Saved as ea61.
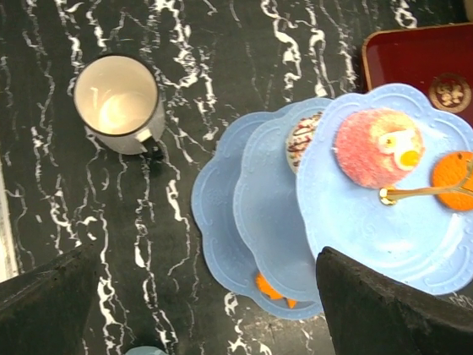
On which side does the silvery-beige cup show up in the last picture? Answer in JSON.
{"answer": "left"}
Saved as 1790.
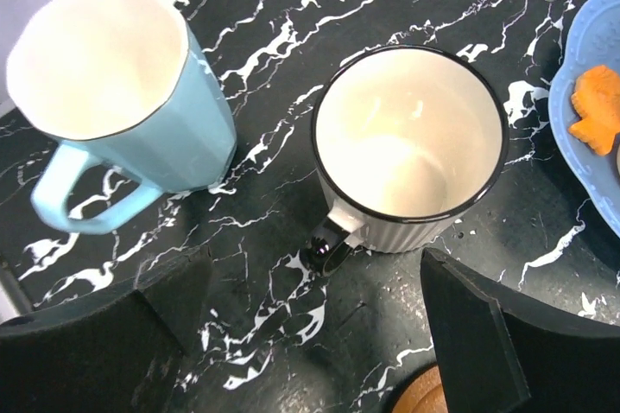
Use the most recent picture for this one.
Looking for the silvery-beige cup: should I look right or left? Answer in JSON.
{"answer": "right"}
